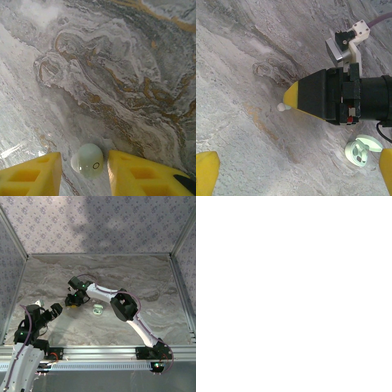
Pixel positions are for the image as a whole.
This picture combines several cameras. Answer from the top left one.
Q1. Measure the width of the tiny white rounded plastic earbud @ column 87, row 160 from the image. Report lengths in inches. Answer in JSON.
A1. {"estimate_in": 0.7}

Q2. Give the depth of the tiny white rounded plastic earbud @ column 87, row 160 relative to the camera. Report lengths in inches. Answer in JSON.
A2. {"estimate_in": 3.5}

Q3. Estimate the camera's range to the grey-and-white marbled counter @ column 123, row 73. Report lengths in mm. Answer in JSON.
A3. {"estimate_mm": 73}

